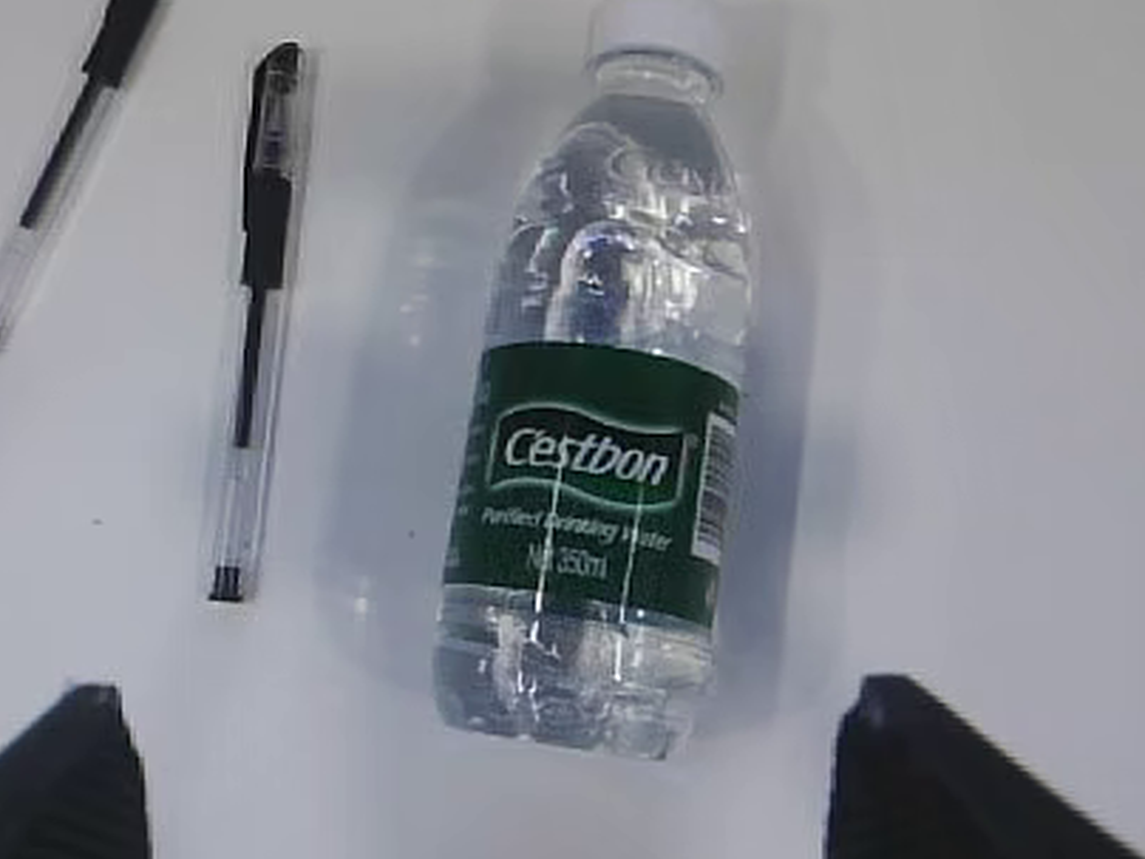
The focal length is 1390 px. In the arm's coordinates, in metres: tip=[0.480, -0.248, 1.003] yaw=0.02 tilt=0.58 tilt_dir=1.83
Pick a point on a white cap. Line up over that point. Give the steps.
White cap: pixel (670, 18)
Spot straight below the gripper: (586, 662)
Offset right in the picture ≈ 0.021 m
Offset up in the picture ≈ 0.146 m
Picture right, in the arm's axes = (cos(yaw), sin(yaw)) = (cos(0.02), sin(0.02)) = (1.000, 0.020)
Picture up, in the arm's axes = (-sin(yaw), cos(yaw)) = (-0.020, 1.000)
Move = offset right × picture right + offset up × picture up = 0.021 × (1.000, 0.020) + 0.146 × (-0.020, 1.000) = (0.018, 0.146) m
New position = tip + move = (0.480, -0.248) + (0.018, 0.146) = (0.498, -0.102) m
Distance to move = √(0.018² + 0.146²) = 0.147 m
Already lined up (within 0.02 m)? 0.147 ≥ 0.02, so no
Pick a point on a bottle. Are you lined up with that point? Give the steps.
Bottle: pixel (602, 443)
Spot straight below the gripper: (586, 662)
Offset right in the picture ≈ 0.005 m
Offset up in the picture ≈ 0.044 m
Picture right, in the arm's axes = (cos(yaw), sin(yaw)) = (cos(0.02), sin(0.02)) = (1.000, 0.020)
Picture up, in the arm's axes = (-sin(yaw), cos(yaw)) = (-0.020, 1.000)
Move = offset right × picture right + offset up × picture up = 0.005 × (1.000, 0.020) + 0.044 × (-0.020, 1.000) = (0.004, 0.044) m
New position = tip + move = (0.480, -0.248) + (0.004, 0.044) = (0.484, -0.204) m
Distance to move = √(0.004² + 0.044²) = 0.044 m
Lined up (within 0.02 m)? 0.044 ≥ 0.02, so no
